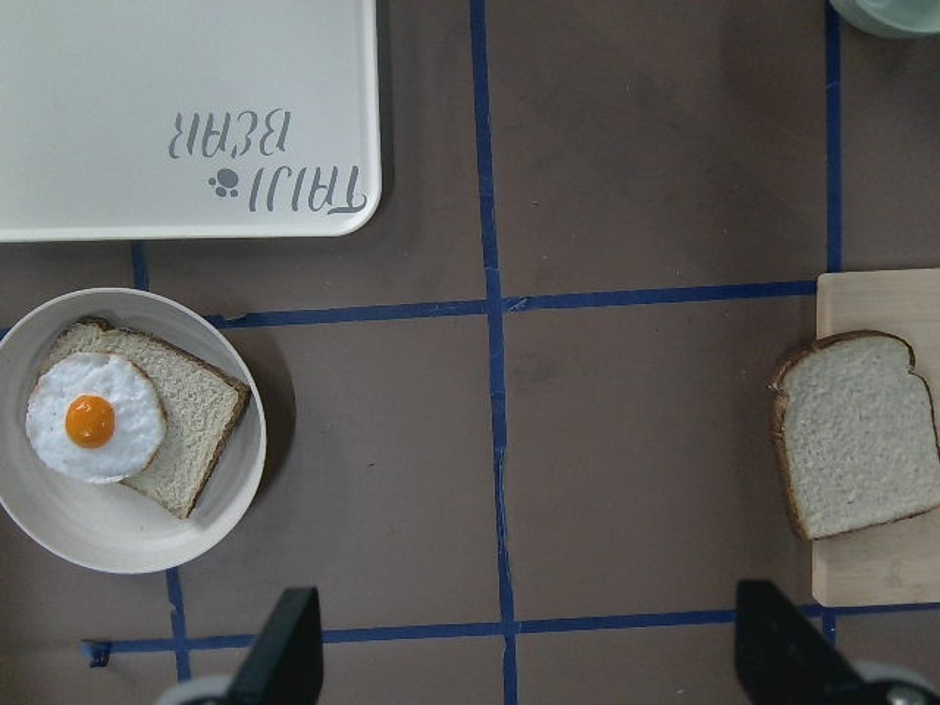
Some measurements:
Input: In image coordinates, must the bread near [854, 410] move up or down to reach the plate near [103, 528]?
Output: Down
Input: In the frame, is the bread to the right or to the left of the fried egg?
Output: Right
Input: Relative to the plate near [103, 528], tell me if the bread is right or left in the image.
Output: Right
